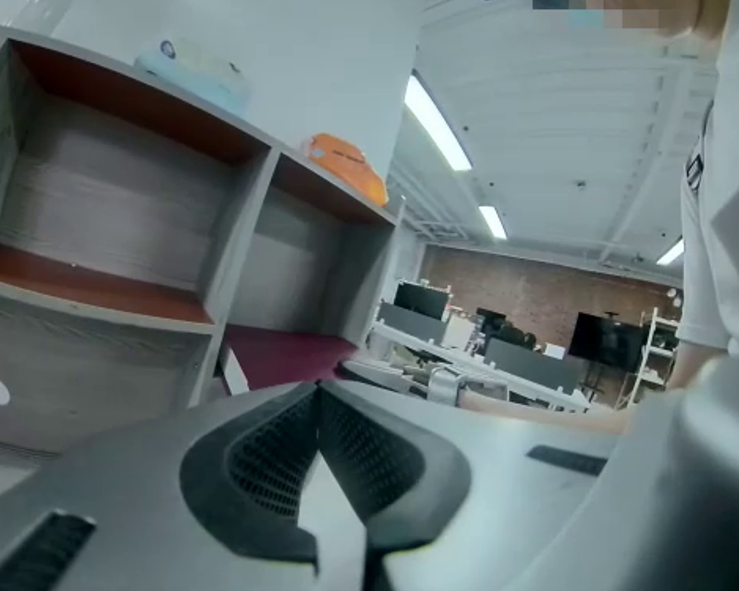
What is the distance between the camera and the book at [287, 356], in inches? 10.9 inches
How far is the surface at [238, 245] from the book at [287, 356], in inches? 5.7 inches
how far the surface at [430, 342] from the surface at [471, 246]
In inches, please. 128.5 inches
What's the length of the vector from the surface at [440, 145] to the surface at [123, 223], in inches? 90.0 inches
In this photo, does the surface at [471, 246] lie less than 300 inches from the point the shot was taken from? yes
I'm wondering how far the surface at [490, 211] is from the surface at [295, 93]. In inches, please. 135.4 inches
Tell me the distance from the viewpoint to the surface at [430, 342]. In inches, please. 97.4 inches
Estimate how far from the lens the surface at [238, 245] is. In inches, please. 8.6 inches
